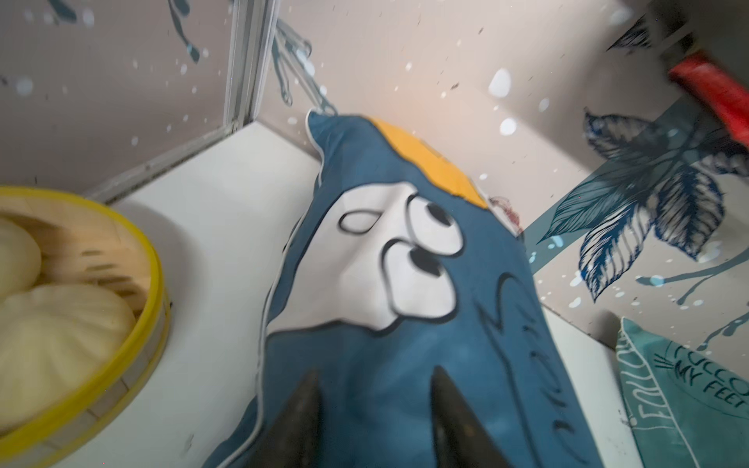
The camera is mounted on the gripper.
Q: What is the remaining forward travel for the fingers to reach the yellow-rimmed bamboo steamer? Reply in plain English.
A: Along the tool axis, the yellow-rimmed bamboo steamer sits beyond the tool tip by 12.2 cm.
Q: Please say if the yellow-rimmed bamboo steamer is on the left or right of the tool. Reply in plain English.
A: In the photo, the yellow-rimmed bamboo steamer is found to the left of the gripper.
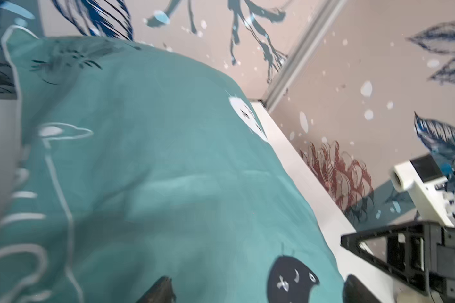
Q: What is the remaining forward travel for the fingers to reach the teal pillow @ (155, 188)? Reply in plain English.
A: Along the tool axis, the teal pillow sits beyond the tool tip by 8.8 cm.
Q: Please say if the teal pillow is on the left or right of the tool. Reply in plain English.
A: In the photo, the teal pillow is found to the left of the gripper.
